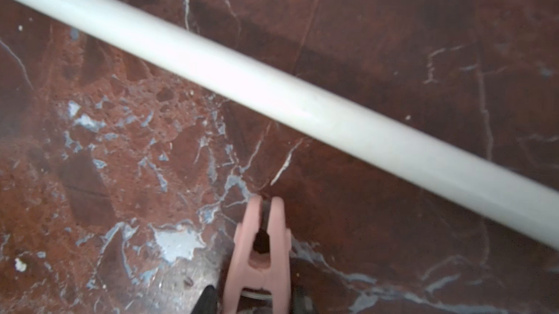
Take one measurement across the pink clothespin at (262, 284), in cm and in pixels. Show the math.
True size ≈ 2.3 cm
Edge pixels: (225, 284), (290, 285)
Apparent size = sqrt((290 - 225)^2 + (285 - 284)^2) = 65 px
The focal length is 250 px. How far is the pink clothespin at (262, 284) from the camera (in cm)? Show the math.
Distance = focal length * true size / apparent size = 250 * 2.3 / 65 = 8.8 cm
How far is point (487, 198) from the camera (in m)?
0.068
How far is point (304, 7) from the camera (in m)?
0.093
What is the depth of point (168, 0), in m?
0.100
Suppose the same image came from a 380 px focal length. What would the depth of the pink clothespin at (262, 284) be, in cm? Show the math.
Distance = focal length * true size / apparent size = 380 * 2.3 / 65 = 13.4 cm
